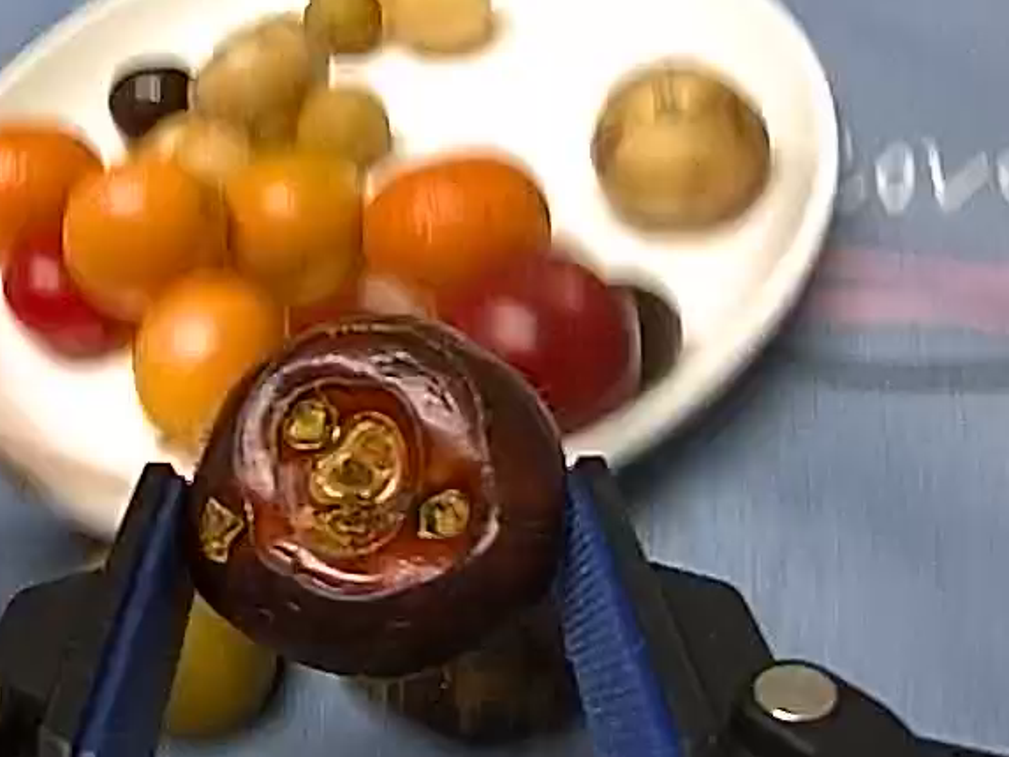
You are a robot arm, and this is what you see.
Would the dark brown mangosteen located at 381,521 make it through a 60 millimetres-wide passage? yes
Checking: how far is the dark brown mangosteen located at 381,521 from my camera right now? approx. 107 millimetres
